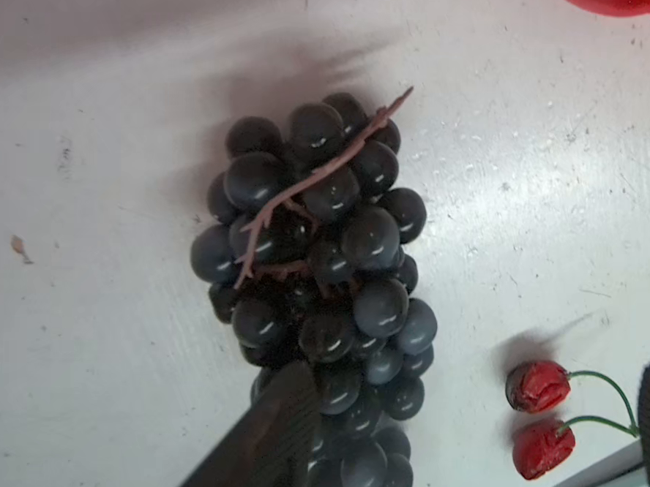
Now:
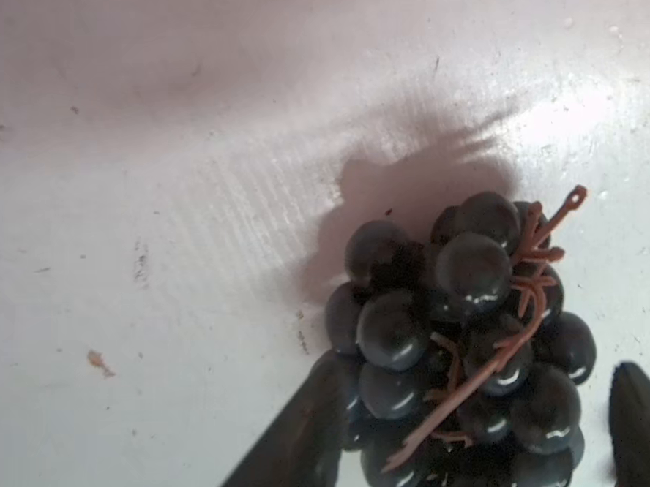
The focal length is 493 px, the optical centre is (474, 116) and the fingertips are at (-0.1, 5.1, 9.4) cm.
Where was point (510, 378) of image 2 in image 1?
[337, 204]
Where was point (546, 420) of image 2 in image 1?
[367, 240]
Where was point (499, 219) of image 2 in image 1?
[346, 105]
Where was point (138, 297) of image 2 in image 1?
[60, 187]
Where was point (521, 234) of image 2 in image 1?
[366, 122]
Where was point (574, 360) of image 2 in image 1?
[405, 216]
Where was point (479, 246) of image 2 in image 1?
[317, 105]
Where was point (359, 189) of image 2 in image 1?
[246, 103]
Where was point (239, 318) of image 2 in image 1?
[144, 217]
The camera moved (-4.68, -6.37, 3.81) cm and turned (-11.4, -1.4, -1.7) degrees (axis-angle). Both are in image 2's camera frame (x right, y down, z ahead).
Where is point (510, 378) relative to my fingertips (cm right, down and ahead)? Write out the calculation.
Match in image 1: (337, 204)
Lens distortion: small
Without the rotation = (337, 204) rotated by (11.4, 1.4, 1.7) degrees = (351, 101)
Parallax in y = 101 − 378 = -277 px
Pixels from centre = 101 − 116 = -15 px
Depth = (focal length × move down − pixels from centre × move ahead) ÷ parallax = (493 × (-6.37) − (-15) × 3.81) ÷ (-277) = (-3140.41 − (-57.15)) ÷ (-277) = -3083.26 ÷ (-277) = 11.1 cm
Right of the camera ≈ 0.8 cm
Down from the camera ≈ 5.5 cm
Offset = (right, down, depth) − fingertips = (0.8, 5.5, 11.1) − (-0.1, 5.1, 9.4) = (0.9, 0.4, 1.7) cm
Between the fingers? maybe
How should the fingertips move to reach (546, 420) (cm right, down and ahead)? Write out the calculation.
Match in image 1: (367, 240)
Lens distortion: small
Without the rotation = (367, 240) rotated by (11.4, 1.4, 1.7) degrees = (380, 136)
Parallax in y = 136 − 420 = -284 px
Pixels from centre = 136 − 116 = 20 px
Depth = (focal length × move down − pixels from centre × move ahead) ÷ parallax = (493 × (-6.37) − 20 × 3.81) ÷ (-284) = (-3140.41 − 76.2) ÷ (-284) = -3216.61 ÷ (-284) = 11.3 cm
Right of the camera ≈ 1.6 cm
Down from the camera ≈ 6.5 cm
Offset = (right, down, depth) − fingertips = (1.6, 6.5, 11.3) − (-0.1, 5.1, 9.4) = (1.7, 1.4, 1.9) cm
Between the fingers? no
